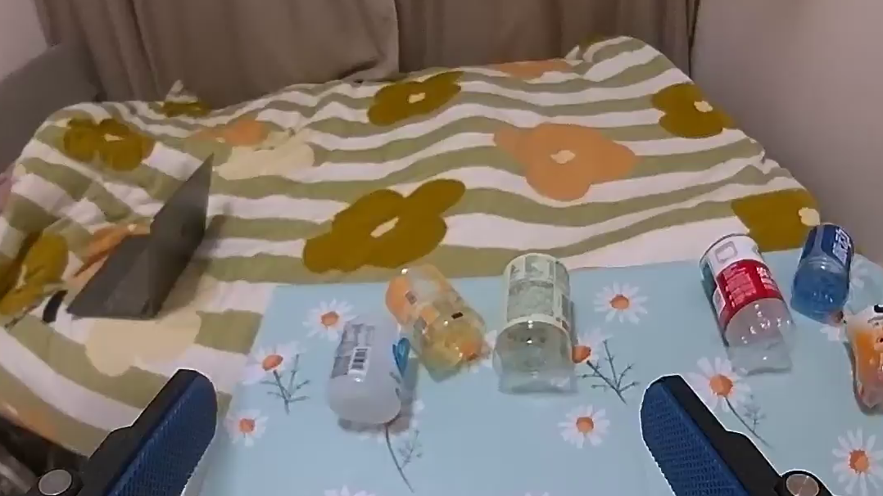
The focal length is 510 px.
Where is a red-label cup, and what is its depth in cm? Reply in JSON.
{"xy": [746, 308], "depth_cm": 36.6}
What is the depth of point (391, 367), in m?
0.38
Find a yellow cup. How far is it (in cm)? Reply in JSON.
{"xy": [440, 320], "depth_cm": 40.1}
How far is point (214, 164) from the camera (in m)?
1.12
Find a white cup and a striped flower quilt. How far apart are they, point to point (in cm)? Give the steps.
White cup: pixel (365, 376), depth ≈ 36.5 cm
Striped flower quilt: pixel (436, 156), depth ≈ 104.2 cm
Offset in the image plane ≈ 27.3 cm
Depth offset = 104.2 - 36.5 = 67.7 cm
Total distance = sqrt(offset in the image plane^2 + depth offset^2) = sqrt(27.3^2 + 67.7^2) = 73.0 cm
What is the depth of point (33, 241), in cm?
90.1
